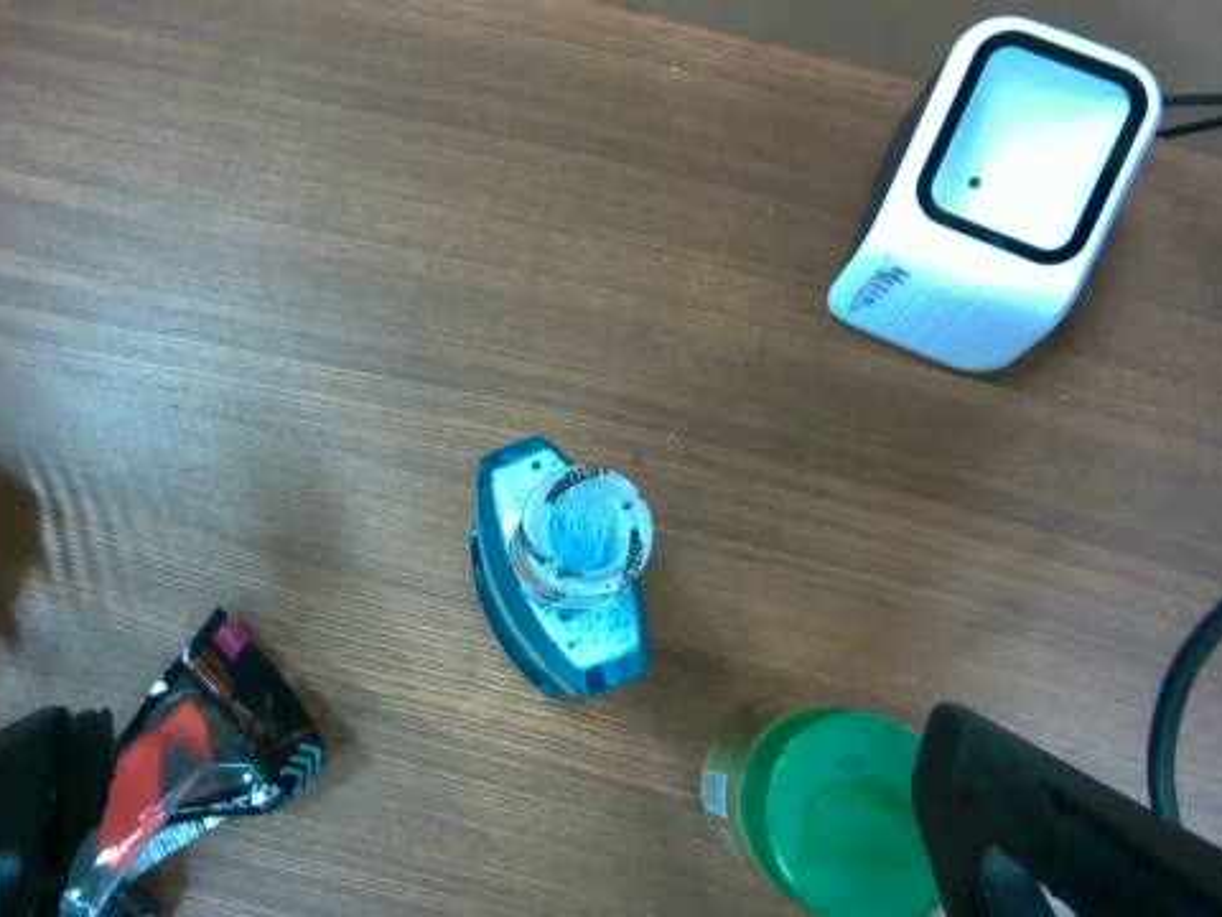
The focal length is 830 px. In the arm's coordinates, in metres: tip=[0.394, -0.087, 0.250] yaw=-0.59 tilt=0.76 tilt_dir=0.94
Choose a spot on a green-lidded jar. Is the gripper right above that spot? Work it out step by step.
Green-lidded jar: at (805, 773)
Going straight down, the gripper lands at: (478, 727)
Offset right in the picture ≈ 0.105 m
Offset up in the picture ≈ -0.013 m
Picture right, in the arm's axes = (cos(yaw), sin(yaw)) = (cos(-0.59), sin(-0.59)) = (0.831, -0.556)
Picture up, in the arm's axes = (-sin(yaw), cos(yaw)) = (0.556, 0.831)
Move = offset right × picture right + offset up × picture up = 0.105 × (0.831, -0.556) + (-0.013) × (0.556, 0.831) = (0.080, -0.069) m
Goal = tip + move = (0.394, -0.087) + (0.080, -0.069) = (0.474, -0.156) m
Distance to move = √(0.080² + (-0.069)²) = 0.106 m
Lined up (within 0.02 m)? 0.106 ≥ 0.02, so no
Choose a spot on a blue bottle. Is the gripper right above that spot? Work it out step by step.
Blue bottle: at (563, 513)
Going straight down, the gripper lands at: (478, 727)
Offset right in the picture ≈ 0.018 m
Offset up in the picture ≈ 0.049 m
Picture right, in the arm's axes = (cos(yaw), sin(yaw)) = (cos(-0.59), sin(-0.59)) = (0.831, -0.556)
Picture up, in the arm's axes = (-sin(yaw), cos(yaw)) = (0.556, 0.831)
Move = offset right × picture right + offset up × picture up = 0.018 × (0.831, -0.556) + 0.049 × (0.556, 0.831) = (0.042, 0.031) m
Goal = tip + move = (0.394, -0.087) + (0.042, 0.031) = (0.436, -0.056) m
Distance to move = √(0.042² + 0.031²) = 0.052 m
Lined up (within 0.02 m)? 0.052 ≥ 0.02, so no
